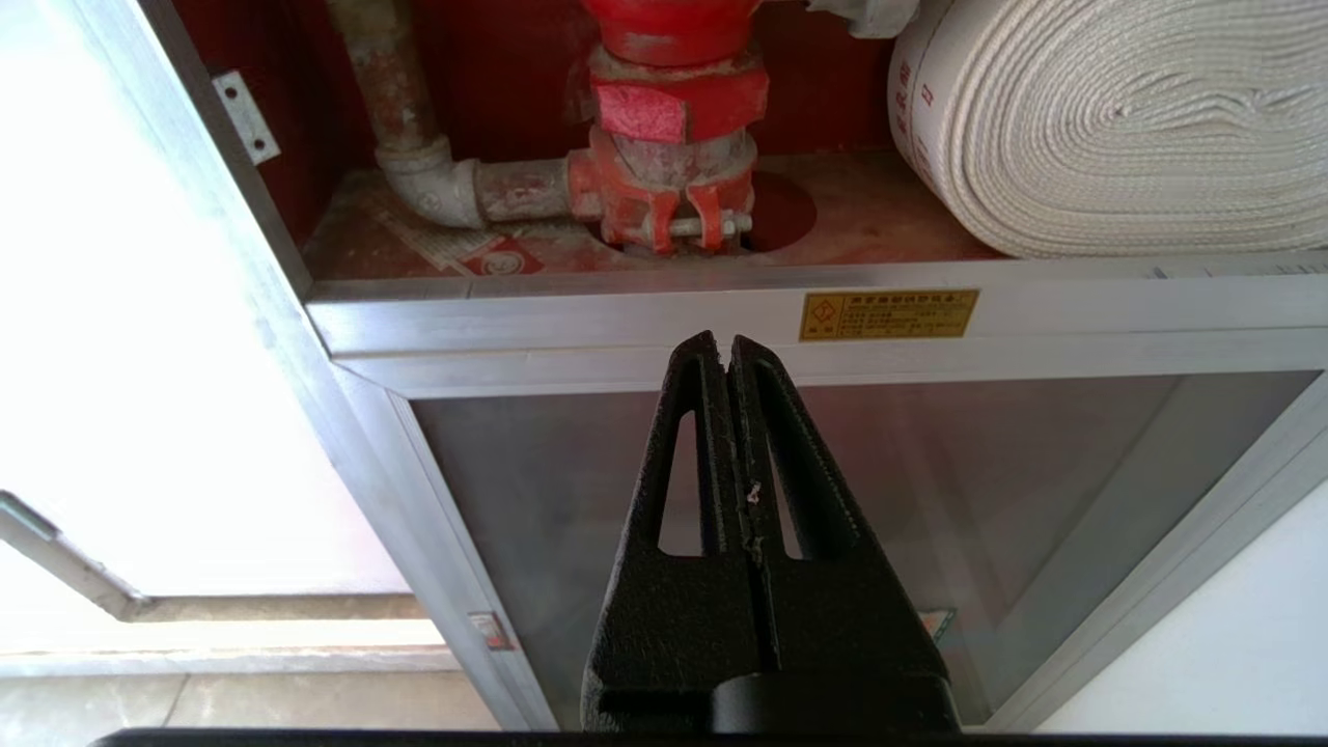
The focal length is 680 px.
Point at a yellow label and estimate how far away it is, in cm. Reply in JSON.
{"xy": [888, 313], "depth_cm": 35.9}
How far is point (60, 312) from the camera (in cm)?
64.2
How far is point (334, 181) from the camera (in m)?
0.465
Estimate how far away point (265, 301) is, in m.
0.352
